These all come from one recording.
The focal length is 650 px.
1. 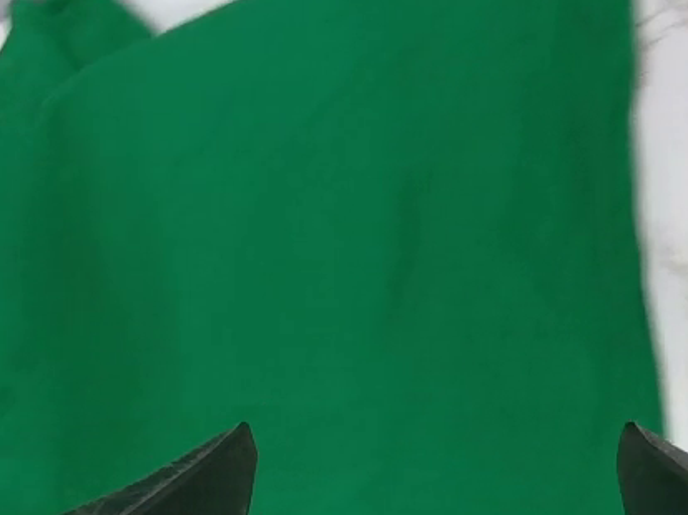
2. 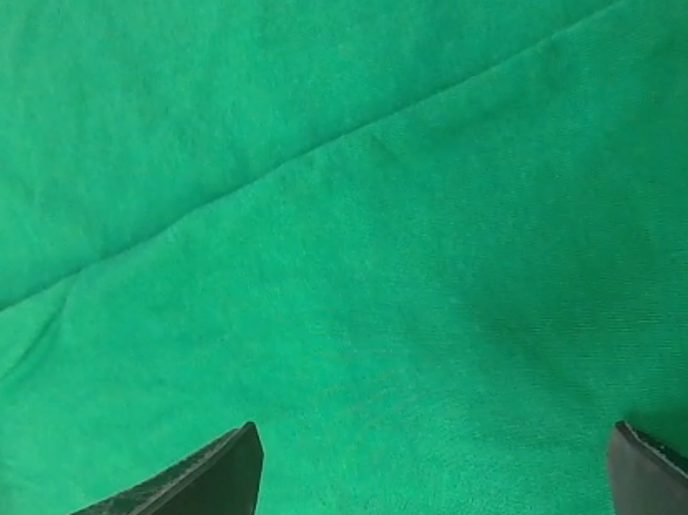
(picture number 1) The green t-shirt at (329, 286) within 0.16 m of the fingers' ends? No
